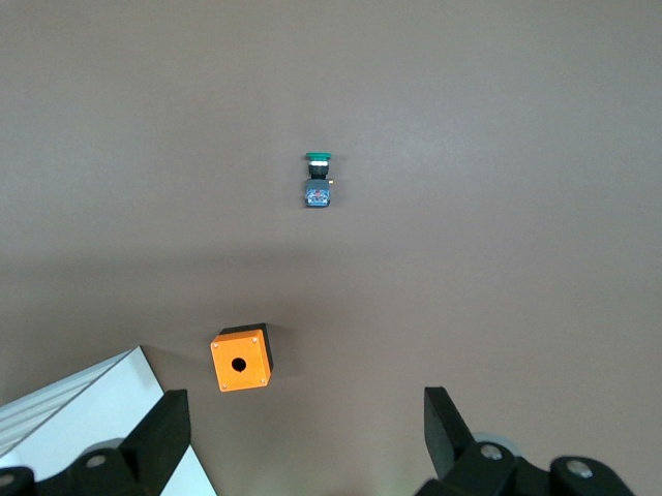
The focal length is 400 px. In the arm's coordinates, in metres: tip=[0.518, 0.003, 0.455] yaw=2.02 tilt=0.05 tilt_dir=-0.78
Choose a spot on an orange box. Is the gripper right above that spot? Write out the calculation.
Orange box: at (240, 350)
Going straight down, the gripper lands at: (338, 248)
Gap right in the picture ≈ -0.142 m
Gap up in the picture ≈ -0.143 m
Picture right, in the arm's axes = (cos(yaw), sin(yaw)) = (cos(2.02), sin(2.02)) = (-0.434, 0.901)
Picture up, in the arm's axes = (-sin(yaw), cos(yaw)) = (-0.901, -0.434)
Move = gap right × picture right + gap up × picture up = -0.142 × (-0.434, 0.901) + (-0.143) × (-0.901, -0.434) = (0.190, -0.066) m
New position = tip + move = (0.518, 0.003) + (0.190, -0.066) = (0.708, -0.063) m
Distance to move = √(0.190² + (-0.066)²) = 0.201 m
Lined up (within 0.02 m)? 0.201 ≥ 0.02, so no
